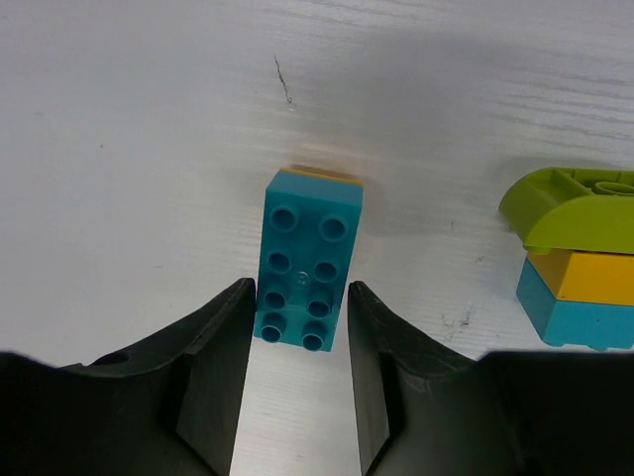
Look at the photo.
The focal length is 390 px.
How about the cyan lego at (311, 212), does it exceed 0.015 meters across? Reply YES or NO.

YES.

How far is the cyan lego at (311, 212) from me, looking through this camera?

Maybe 12.4 centimeters.

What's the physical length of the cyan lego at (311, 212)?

Approximately 6.4 centimeters.

